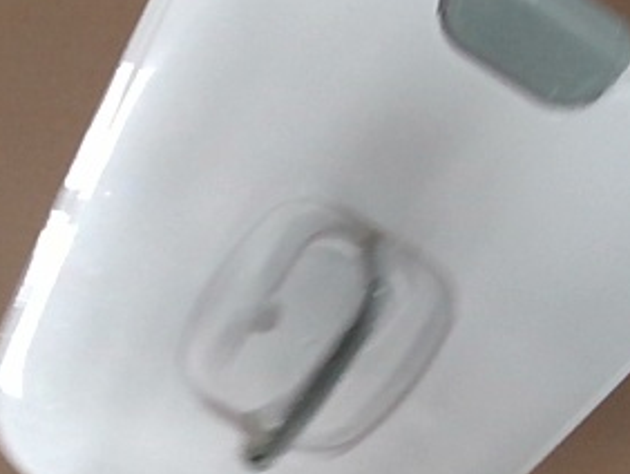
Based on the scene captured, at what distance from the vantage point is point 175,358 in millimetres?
383

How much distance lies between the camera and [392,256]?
1.125ft

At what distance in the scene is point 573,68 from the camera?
298 mm

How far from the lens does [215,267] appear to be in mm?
357

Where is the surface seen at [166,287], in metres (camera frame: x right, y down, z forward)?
(-0.063, 0.022, 0.365)

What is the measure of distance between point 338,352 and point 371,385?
3.1cm

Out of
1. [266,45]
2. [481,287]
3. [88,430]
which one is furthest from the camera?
[88,430]

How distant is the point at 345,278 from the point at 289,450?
98 mm

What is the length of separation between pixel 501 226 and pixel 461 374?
0.073 metres

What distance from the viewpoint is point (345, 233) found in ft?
1.119

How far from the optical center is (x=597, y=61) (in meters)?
0.296

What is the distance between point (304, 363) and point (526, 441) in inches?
4.12

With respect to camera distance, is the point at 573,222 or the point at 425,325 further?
the point at 425,325

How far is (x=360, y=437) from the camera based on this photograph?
1.277 feet

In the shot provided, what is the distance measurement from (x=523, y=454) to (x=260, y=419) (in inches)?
4.73

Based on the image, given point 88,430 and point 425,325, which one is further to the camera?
point 88,430

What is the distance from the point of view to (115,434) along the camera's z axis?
40.8 centimetres

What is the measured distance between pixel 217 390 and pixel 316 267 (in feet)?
0.269

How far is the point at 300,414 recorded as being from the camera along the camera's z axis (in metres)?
0.362

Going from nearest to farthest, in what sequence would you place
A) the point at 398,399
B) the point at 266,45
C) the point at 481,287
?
1. the point at 266,45
2. the point at 481,287
3. the point at 398,399

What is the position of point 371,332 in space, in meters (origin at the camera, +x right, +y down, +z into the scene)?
(0.024, 0.040, 0.362)

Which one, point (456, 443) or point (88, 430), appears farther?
point (88, 430)

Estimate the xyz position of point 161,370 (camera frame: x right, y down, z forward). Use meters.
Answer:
(-0.069, 0.060, 0.387)
